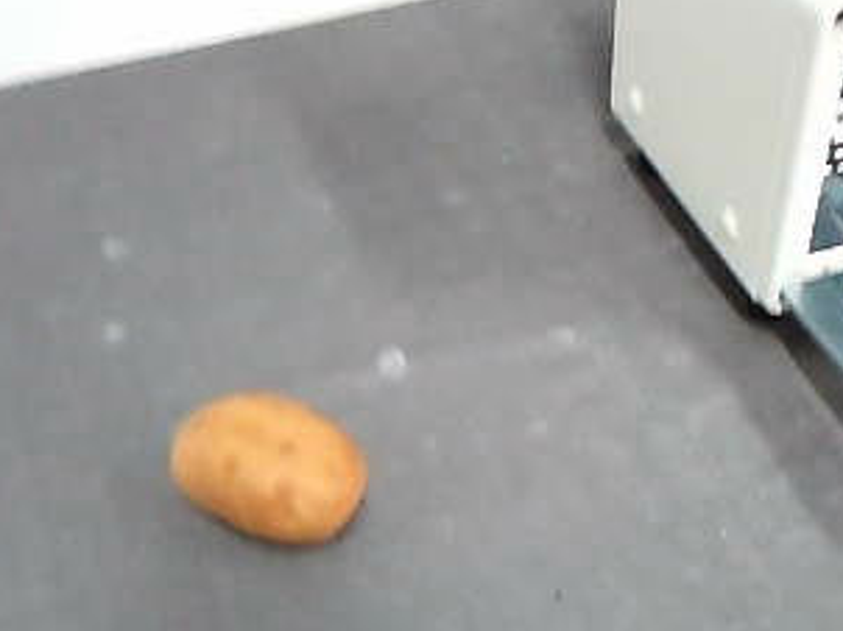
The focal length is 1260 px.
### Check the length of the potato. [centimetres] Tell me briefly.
The estimate for the length of the potato is 8.9 cm.

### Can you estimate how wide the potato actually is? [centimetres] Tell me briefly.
The real-world width of the potato is close to 6.2 cm.

